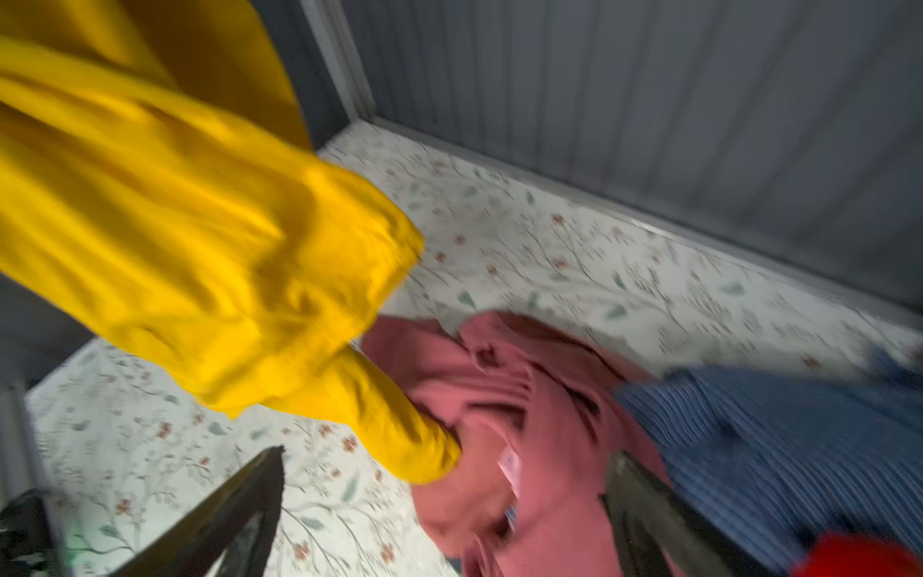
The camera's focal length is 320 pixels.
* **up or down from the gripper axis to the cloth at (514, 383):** down
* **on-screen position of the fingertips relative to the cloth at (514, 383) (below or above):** below
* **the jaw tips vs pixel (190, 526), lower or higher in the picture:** higher
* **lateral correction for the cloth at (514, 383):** right
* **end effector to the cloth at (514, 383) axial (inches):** 5.2
